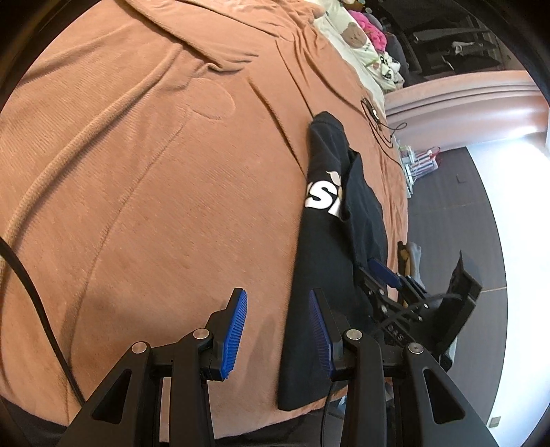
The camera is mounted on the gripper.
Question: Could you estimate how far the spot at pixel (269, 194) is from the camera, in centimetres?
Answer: 18.5

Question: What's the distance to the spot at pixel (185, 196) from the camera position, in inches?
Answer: 4.9

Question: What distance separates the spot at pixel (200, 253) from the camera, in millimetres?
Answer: 129

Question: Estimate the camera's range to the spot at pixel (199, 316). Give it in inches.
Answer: 4.7

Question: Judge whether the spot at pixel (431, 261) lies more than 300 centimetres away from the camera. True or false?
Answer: false

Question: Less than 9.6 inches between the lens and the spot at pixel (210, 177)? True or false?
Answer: true

